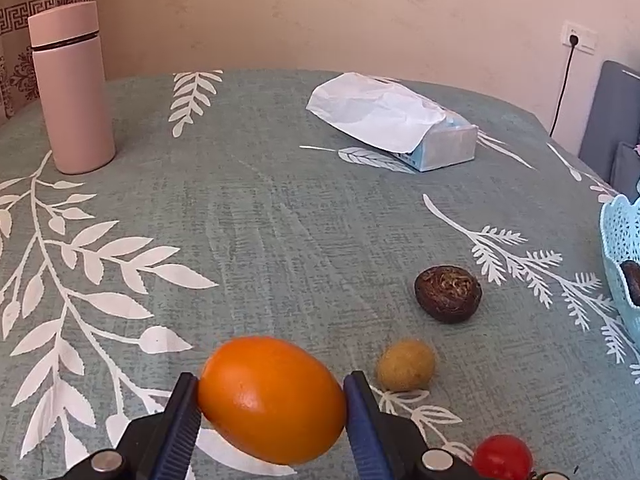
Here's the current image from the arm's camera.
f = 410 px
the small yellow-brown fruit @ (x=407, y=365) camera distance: 18.0 centimeters.
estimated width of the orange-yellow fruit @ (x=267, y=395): 4.2 centimeters.
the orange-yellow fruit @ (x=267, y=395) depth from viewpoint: 10.2 centimeters.
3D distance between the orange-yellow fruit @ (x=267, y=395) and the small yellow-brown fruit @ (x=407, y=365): 10.2 centimeters.
